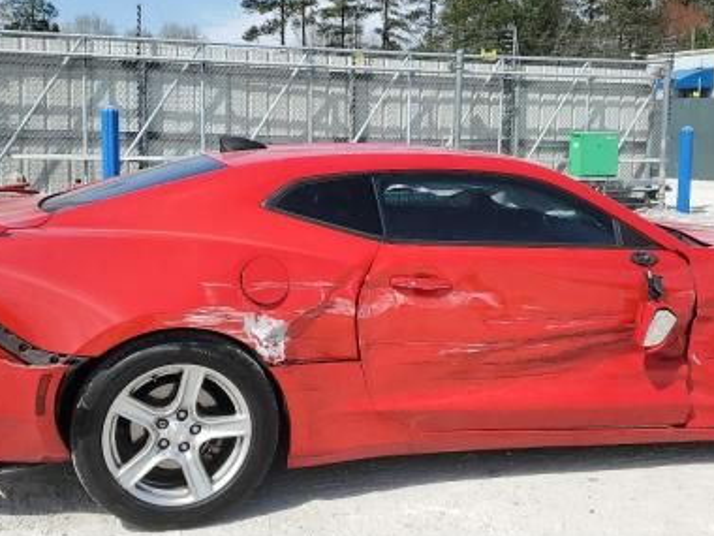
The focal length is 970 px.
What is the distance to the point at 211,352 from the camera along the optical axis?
3567 millimetres

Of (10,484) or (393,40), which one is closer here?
(10,484)

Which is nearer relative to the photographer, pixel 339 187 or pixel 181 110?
pixel 339 187

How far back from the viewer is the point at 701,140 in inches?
1269

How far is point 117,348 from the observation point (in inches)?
139

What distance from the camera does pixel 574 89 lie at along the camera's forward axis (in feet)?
56.0

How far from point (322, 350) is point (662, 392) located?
1485 mm

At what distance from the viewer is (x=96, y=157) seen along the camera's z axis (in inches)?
554

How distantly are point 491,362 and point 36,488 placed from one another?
1948mm

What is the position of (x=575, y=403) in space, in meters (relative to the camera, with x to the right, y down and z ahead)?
(0.90, 0.56, 3.96)

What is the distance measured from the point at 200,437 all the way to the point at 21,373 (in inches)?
26.3

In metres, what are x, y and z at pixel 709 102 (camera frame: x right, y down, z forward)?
(11.79, -5.54, 31.78)

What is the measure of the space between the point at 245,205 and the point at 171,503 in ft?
3.78

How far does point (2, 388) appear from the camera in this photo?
3.48 metres

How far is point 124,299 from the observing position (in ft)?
11.6

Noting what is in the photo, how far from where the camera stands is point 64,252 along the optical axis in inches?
141

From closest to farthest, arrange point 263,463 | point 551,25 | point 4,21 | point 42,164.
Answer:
1. point 263,463
2. point 42,164
3. point 4,21
4. point 551,25

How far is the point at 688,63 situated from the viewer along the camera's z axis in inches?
1490

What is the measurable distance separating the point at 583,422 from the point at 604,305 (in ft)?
1.63

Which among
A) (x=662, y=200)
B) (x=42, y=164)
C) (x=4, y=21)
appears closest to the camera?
(x=42, y=164)

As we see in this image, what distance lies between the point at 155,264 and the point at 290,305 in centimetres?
52

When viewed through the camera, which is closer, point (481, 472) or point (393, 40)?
point (481, 472)

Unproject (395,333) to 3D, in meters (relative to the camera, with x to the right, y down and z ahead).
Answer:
(0.15, 0.26, 3.77)
